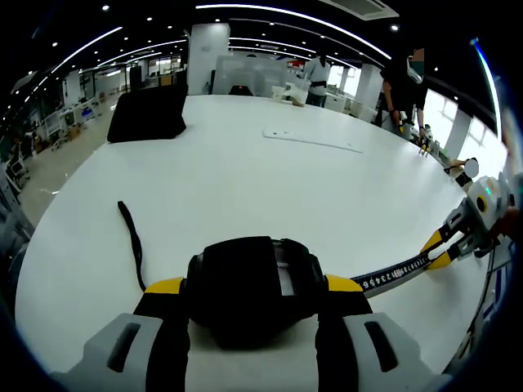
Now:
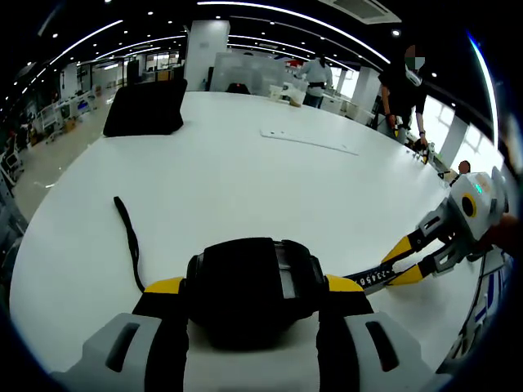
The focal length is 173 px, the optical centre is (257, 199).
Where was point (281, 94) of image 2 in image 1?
[284, 94]
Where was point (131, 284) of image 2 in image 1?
[134, 285]
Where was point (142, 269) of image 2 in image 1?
[145, 270]
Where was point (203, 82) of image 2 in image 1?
[206, 85]
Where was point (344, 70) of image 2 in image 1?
[346, 68]
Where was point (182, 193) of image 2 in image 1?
[185, 196]
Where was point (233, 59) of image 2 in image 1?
[235, 61]
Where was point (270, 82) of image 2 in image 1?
[272, 83]
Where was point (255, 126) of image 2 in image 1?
[258, 128]
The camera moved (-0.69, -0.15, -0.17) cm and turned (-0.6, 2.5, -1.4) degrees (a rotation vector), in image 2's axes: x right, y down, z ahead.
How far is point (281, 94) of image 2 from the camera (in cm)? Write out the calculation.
Match in image 1: (284, 94)
Lens distortion: too large to triangulate
Estimated depth ≈ 80.5 cm
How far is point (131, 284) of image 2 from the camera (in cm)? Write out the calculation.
Match in image 1: (134, 285)
Lens distortion: too large to triangulate
Estimated depth ≈ 12.3 cm
